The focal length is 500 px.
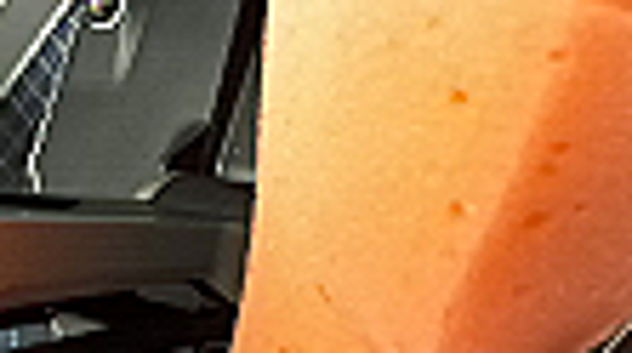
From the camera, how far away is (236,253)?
276 millimetres

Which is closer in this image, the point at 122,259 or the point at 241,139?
the point at 122,259

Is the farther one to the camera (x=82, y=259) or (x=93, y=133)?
(x=93, y=133)

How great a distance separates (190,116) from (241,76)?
70mm

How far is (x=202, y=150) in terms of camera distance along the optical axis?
1.689ft

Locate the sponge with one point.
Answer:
(515,139)

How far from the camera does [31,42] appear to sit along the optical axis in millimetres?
1074

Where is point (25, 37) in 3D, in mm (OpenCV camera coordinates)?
(-599, -290, 1065)

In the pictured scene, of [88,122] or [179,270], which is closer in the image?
[179,270]

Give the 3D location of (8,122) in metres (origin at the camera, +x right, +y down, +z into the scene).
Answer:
(-0.632, -0.112, 1.066)

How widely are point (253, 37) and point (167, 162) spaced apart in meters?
0.166

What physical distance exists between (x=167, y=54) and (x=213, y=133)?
0.115 m

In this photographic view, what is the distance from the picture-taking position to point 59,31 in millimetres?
1043

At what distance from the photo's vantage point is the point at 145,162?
1.775ft

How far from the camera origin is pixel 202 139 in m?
0.517

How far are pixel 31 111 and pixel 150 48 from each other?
0.611 m

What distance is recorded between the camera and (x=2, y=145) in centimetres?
106.4

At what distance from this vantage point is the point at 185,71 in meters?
0.549
